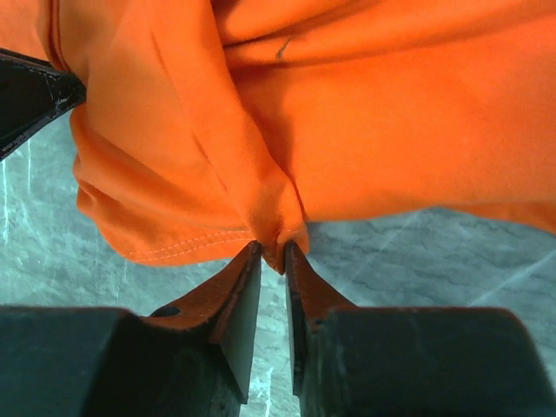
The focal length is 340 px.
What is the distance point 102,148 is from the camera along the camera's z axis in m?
0.16

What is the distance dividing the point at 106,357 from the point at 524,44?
0.356ft

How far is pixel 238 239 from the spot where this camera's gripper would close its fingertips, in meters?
0.02

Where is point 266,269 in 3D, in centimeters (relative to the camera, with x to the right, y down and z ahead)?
(-0.9, 3.2, 17.2)

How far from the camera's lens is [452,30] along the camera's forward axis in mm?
88

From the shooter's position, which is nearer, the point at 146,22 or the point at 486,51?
the point at 486,51

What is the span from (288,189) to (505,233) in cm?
7.6

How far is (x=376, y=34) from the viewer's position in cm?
9.7

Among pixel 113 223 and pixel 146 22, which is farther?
pixel 113 223

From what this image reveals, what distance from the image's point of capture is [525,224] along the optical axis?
4.41 inches

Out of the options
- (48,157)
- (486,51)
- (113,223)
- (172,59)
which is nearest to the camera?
(486,51)

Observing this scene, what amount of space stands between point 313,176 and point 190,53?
2.31 inches

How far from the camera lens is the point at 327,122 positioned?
11.5 cm

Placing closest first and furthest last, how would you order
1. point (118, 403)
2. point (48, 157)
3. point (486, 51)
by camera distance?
point (118, 403) → point (486, 51) → point (48, 157)

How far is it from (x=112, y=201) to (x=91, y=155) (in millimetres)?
24

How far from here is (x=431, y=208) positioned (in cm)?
12.5

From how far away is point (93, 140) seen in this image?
0.16 meters

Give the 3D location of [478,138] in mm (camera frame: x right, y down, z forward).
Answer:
(53, -19, 92)

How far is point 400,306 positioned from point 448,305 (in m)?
0.02

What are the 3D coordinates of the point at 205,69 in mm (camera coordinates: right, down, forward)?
(-27, -46, 114)

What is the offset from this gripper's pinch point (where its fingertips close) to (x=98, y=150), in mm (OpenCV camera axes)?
(-84, -45, 13)

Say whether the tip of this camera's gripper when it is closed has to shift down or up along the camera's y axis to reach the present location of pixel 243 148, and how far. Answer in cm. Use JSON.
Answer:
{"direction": "up", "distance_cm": 3.9}

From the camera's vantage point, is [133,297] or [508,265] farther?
[133,297]

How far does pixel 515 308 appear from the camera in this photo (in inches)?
4.84

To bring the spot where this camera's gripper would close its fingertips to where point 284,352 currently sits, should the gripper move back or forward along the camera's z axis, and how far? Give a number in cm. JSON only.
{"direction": "forward", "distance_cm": 3.7}

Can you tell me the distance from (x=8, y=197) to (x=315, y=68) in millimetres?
285

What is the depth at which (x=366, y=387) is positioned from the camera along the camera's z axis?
0.03 metres
